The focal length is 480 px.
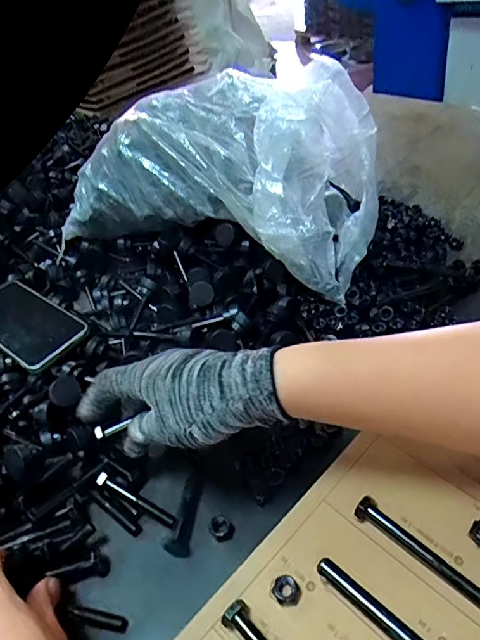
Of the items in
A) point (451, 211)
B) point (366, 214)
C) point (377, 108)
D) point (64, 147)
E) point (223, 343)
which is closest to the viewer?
point (223, 343)

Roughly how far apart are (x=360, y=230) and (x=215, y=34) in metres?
2.36

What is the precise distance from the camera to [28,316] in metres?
0.55

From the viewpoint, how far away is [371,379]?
27.9cm

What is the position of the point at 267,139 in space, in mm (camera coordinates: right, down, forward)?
(28, -182, 489)

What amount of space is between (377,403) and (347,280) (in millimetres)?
270

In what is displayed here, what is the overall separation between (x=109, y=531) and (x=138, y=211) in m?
0.35

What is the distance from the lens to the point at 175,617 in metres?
0.34

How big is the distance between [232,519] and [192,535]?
0.03 metres

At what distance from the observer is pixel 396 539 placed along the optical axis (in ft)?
1.04

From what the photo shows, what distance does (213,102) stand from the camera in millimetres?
555

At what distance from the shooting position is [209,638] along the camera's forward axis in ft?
0.97

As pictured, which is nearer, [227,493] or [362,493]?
[362,493]

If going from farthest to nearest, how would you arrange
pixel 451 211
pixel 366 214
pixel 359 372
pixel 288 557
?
pixel 451 211, pixel 366 214, pixel 288 557, pixel 359 372

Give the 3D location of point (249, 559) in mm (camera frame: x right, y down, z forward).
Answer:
(7, 159, 322)

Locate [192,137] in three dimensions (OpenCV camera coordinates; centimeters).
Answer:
(-5.3, -20.5, 54.6)

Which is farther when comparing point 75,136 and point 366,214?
point 75,136

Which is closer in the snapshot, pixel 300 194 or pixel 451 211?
pixel 300 194

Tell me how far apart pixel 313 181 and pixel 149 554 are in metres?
0.37

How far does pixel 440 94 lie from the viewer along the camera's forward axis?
1706 mm

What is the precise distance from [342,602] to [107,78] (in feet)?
4.07

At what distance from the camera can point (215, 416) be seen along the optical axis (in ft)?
0.99

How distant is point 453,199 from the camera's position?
2.169ft
